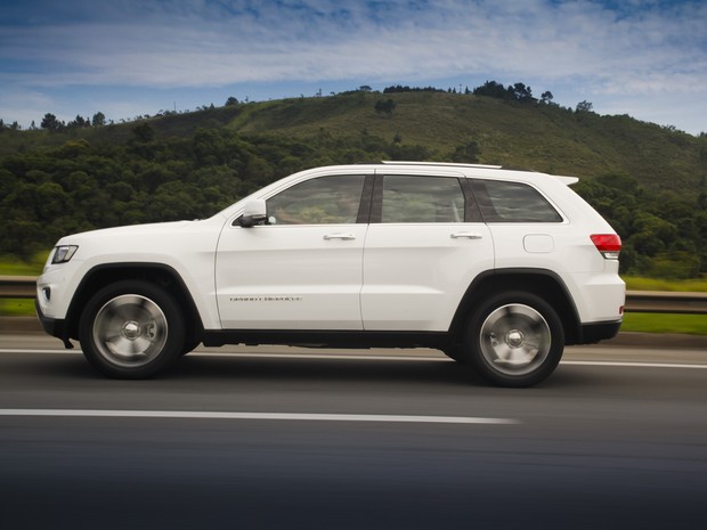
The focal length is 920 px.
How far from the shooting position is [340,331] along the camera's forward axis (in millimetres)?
6926

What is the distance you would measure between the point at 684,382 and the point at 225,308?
3.79m

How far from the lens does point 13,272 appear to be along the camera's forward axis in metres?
13.6

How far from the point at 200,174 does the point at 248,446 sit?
123ft

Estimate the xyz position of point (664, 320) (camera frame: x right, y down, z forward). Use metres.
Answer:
(3.90, 0.70, 11.59)

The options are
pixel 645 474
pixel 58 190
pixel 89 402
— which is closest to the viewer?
pixel 645 474

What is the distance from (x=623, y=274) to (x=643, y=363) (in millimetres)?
6836

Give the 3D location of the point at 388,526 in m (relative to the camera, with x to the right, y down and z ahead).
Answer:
(0.15, 1.12, 3.96)

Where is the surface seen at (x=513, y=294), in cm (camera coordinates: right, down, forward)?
(121, 22, 698)

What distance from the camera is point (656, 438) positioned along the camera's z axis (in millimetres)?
5562

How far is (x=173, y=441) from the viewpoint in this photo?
521 centimetres

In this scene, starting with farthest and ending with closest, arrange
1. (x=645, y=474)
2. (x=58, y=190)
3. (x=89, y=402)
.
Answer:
(x=58, y=190), (x=89, y=402), (x=645, y=474)

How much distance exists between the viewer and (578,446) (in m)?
5.32

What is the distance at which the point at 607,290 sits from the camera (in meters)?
6.98

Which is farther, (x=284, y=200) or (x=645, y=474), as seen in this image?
(x=284, y=200)

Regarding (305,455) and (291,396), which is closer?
(305,455)

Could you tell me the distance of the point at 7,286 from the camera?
33.1ft

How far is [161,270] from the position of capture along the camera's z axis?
7.02 metres

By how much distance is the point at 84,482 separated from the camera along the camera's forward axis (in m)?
4.46

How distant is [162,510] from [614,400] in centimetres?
383

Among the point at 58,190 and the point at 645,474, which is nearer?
the point at 645,474

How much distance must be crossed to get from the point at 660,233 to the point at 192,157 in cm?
3053

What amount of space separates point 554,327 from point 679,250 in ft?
38.9
